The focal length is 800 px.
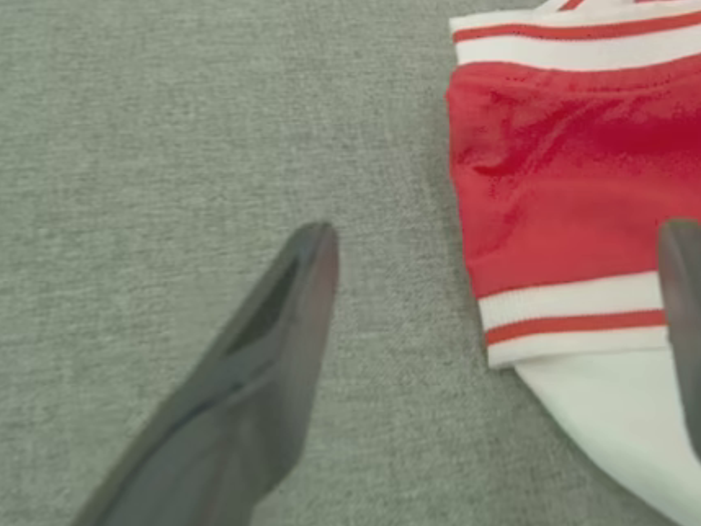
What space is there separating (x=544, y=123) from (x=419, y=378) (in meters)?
0.068

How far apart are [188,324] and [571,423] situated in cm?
8.5

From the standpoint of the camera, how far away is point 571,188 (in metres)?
0.181

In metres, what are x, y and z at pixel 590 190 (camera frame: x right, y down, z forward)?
(0.056, -0.017, 0.180)

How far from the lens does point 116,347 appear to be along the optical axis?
0.178 m

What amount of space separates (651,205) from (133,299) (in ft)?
0.393

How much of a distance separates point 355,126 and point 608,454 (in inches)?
4.40

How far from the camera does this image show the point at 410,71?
237 millimetres

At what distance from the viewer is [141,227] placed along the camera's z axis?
0.648 ft

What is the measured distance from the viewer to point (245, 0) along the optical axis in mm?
262

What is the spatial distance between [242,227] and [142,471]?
0.416ft

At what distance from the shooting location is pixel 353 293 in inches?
7.33

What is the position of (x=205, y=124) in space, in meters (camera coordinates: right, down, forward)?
(-0.038, -0.037, 0.221)

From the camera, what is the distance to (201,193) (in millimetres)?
204

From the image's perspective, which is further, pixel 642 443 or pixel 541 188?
pixel 541 188

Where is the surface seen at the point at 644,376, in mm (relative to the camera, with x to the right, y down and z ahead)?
(64, 25, 166)

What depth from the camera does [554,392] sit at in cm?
16.6

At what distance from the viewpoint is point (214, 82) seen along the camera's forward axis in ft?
0.764

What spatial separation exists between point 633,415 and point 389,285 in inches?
2.46

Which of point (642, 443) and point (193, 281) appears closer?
point (642, 443)
